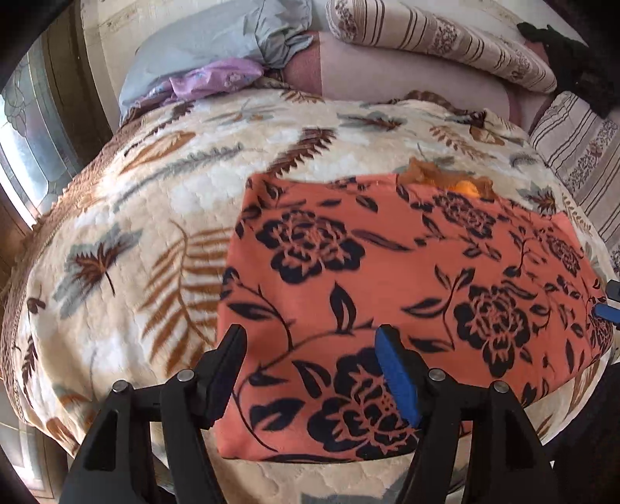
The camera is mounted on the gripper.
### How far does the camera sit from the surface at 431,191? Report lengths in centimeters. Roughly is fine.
Around 23 centimeters.

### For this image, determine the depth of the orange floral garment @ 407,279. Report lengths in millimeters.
Around 159 millimeters.

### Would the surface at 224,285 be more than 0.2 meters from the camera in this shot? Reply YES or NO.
NO.

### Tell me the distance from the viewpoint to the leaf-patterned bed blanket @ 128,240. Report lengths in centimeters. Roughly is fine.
Around 21 centimeters.

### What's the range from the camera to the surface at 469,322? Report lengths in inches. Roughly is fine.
Around 5 inches.

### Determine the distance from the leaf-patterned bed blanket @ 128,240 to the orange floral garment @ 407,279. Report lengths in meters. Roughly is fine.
Around 0.28 meters.

